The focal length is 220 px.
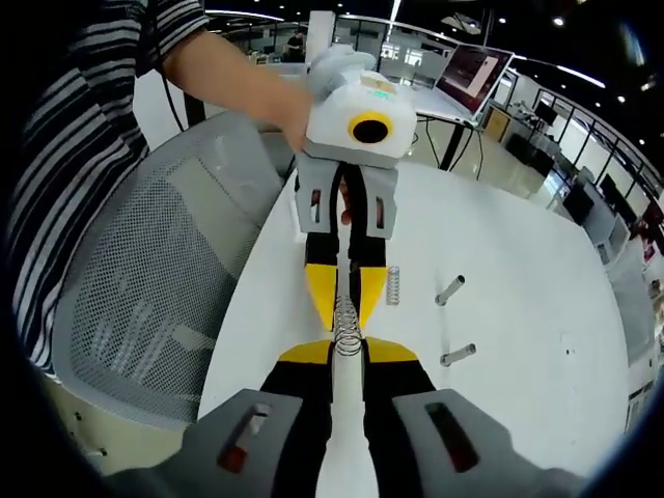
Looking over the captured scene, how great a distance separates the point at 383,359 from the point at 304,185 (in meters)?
0.124

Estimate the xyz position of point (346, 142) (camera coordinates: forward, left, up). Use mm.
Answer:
(135, -3, 68)

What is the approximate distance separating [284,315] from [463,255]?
0.295 m

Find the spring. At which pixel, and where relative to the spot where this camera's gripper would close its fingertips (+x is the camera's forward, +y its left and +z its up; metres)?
(348, 334), offset (0.000, 0.000, 0.007)

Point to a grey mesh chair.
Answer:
[156, 270]

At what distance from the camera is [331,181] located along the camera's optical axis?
158mm

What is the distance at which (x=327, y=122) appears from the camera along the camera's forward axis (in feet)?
0.397

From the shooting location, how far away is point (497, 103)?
329.6 centimetres

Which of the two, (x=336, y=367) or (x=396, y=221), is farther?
(x=396, y=221)

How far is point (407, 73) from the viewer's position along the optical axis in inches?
136.99

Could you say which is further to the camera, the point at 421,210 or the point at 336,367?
the point at 421,210

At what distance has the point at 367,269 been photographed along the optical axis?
0.158 m

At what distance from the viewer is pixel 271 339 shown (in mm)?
221

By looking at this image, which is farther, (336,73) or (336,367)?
(336,367)

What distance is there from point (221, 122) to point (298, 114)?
0.166 metres

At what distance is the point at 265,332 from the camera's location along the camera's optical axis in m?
0.225

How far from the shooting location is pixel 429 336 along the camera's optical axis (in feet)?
0.784

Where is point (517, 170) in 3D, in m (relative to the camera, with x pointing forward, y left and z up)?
(2.777, -3.106, 1.310)

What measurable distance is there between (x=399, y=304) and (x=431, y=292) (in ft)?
0.174
